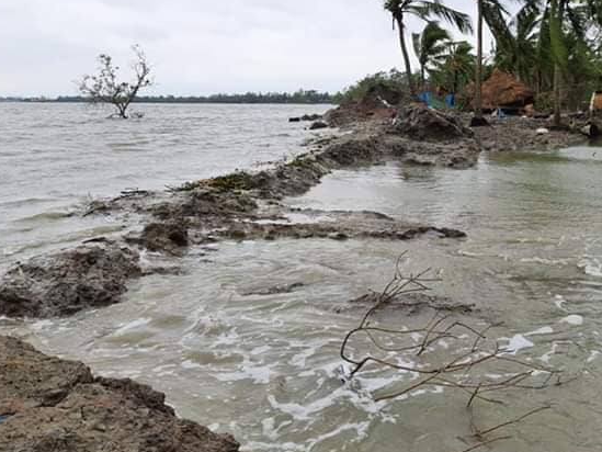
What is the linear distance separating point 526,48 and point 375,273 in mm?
22066

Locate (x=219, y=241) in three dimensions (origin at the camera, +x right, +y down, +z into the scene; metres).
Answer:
(-0.87, 0.17, 5.93)

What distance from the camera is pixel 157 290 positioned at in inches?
174

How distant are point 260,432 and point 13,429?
3.55 ft

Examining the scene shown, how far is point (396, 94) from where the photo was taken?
114ft

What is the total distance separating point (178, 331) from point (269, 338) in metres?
0.61

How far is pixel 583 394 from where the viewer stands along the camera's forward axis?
273cm

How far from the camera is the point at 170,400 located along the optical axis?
2.82m

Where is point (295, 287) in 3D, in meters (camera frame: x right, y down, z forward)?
(-0.04, 0.51, 4.49)

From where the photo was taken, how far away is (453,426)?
2.52 m

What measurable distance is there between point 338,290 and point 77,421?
107 inches

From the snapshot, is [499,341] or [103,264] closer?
[499,341]

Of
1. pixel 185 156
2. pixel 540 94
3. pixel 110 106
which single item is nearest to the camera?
pixel 185 156

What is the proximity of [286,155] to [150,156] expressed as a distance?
3.71 meters

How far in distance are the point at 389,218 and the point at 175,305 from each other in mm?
3675

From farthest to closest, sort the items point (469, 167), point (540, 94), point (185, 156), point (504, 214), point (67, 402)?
point (540, 94) > point (185, 156) > point (469, 167) > point (504, 214) > point (67, 402)

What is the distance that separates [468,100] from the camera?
36.2 m

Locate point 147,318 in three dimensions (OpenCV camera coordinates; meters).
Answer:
(-1.06, 0.64, 3.86)

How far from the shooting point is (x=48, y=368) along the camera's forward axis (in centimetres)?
241

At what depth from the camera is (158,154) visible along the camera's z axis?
51.8ft

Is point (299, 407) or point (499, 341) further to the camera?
point (499, 341)

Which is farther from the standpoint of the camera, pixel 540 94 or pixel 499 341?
pixel 540 94

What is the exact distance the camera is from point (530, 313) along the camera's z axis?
382 centimetres
